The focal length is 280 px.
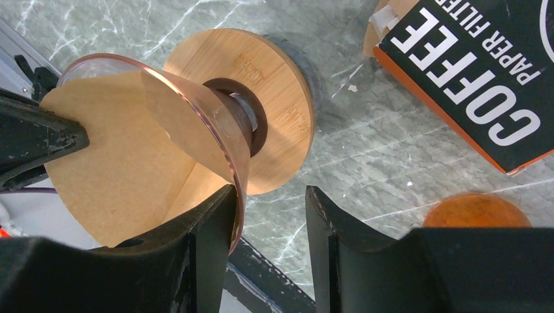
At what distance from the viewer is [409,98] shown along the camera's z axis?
0.250 metres

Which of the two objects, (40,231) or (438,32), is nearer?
(438,32)

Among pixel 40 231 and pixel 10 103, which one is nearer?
pixel 10 103

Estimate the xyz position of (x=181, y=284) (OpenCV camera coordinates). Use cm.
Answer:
(-2.4, 3.2, 6.9)

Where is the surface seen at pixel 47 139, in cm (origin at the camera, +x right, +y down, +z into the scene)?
(-10.9, -0.7, 13.0)

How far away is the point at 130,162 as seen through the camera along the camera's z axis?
15.2 centimetres

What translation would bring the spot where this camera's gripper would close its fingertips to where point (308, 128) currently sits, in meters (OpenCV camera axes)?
(0.023, -0.036, 0.031)

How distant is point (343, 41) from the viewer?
251 millimetres

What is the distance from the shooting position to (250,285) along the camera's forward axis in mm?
436

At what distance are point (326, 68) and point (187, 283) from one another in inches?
9.20

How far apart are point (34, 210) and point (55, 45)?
1.378 ft

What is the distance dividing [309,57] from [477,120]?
148mm

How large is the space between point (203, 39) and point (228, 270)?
36.2 centimetres

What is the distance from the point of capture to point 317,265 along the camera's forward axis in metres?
0.101

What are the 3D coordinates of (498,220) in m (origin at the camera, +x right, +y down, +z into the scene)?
(0.188, 0.057, 0.243)

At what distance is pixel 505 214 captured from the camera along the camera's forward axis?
245mm

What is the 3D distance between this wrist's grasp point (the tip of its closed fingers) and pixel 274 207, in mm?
215

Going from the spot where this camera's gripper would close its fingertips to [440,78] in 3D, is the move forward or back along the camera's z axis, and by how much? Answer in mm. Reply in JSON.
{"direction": "forward", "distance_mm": 41}

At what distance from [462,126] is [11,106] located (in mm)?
253

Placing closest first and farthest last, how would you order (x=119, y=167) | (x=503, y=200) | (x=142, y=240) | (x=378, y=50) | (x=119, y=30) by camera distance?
(x=142, y=240), (x=119, y=167), (x=378, y=50), (x=503, y=200), (x=119, y=30)

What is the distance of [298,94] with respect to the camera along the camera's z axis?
0.567 ft

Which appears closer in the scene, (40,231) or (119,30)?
(119,30)

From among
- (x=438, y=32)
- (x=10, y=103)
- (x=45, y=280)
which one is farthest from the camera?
(x=438, y=32)

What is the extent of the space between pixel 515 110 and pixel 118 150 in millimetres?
241

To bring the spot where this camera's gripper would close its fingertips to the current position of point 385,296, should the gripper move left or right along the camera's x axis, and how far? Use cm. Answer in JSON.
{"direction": "right", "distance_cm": 2.2}

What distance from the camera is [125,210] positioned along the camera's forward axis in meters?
0.158

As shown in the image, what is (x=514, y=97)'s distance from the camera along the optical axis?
7.01 inches
